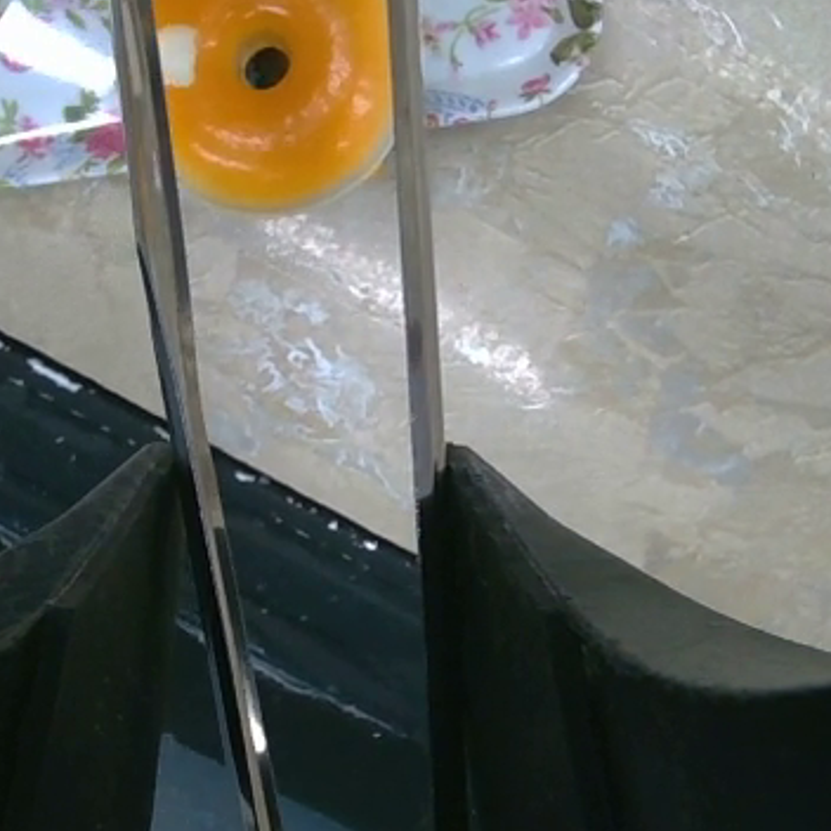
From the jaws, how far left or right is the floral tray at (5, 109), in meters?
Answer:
left by 0.088 m
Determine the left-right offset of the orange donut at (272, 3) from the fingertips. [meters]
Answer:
left by 0.010 m
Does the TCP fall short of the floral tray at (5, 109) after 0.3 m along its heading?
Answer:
no
